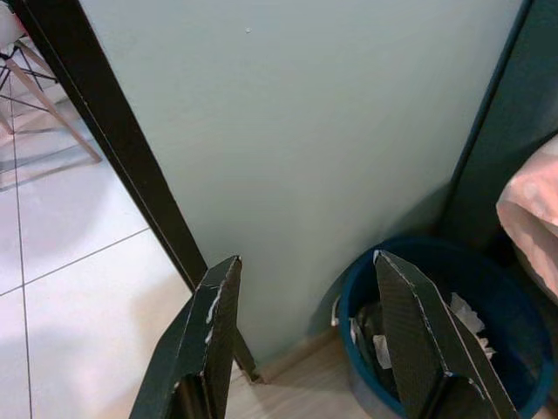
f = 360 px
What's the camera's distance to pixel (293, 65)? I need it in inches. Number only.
11.4
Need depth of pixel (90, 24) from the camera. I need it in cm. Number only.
19.9
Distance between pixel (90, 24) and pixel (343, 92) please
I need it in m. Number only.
0.217
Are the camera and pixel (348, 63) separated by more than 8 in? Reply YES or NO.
YES
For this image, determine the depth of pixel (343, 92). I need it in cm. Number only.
34.0
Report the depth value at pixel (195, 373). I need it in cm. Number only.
6.6
